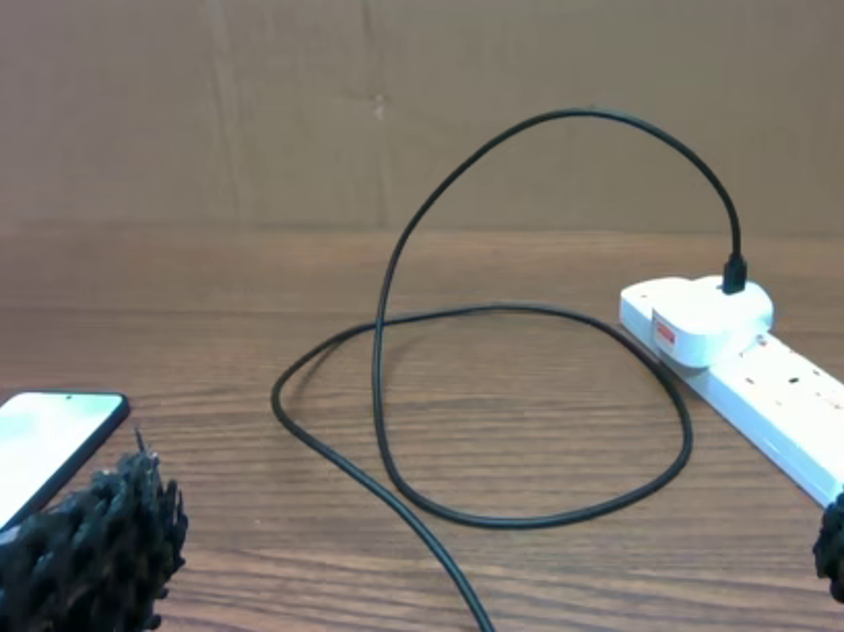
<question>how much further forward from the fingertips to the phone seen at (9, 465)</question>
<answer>0.200 m from the fingertips.</answer>
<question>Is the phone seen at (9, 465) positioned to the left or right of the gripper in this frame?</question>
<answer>I'm going with left.</answer>
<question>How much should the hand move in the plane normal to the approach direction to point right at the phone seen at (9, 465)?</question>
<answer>Move 0.271 m left and 0.175 m down.</answer>
